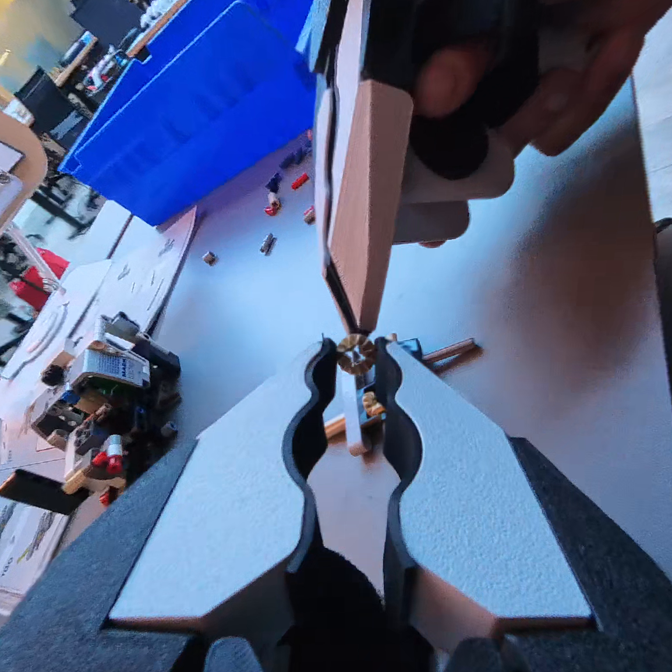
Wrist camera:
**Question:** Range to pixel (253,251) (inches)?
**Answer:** About 15.1in.

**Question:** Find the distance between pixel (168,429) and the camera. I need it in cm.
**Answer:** 30.3cm.

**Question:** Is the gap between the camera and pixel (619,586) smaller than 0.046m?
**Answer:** No

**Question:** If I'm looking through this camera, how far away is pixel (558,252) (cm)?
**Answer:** 19.8cm from the camera.

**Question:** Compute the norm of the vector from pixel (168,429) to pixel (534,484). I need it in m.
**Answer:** ~0.267m

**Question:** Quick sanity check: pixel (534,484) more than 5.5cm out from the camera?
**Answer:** Yes

